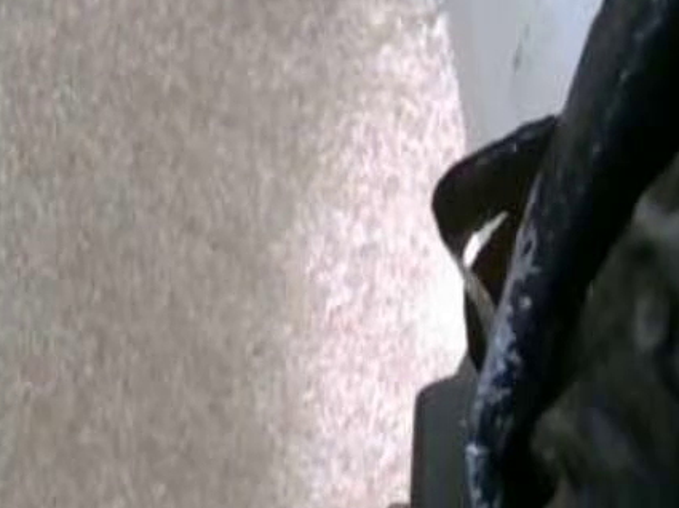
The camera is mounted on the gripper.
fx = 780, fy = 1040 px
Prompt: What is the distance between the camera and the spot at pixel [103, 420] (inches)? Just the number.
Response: 15.4

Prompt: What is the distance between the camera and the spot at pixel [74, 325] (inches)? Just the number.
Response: 15.5

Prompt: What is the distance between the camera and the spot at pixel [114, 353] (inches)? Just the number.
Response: 15.8

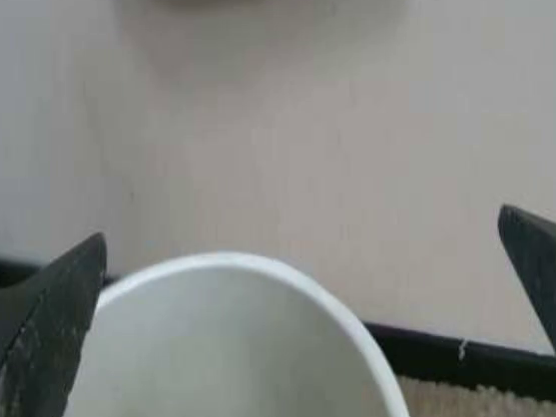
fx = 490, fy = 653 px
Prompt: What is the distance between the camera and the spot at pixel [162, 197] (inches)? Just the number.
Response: 25.3

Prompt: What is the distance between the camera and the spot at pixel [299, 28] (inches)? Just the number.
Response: 18.6

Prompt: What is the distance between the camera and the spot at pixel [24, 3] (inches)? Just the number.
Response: 21.2

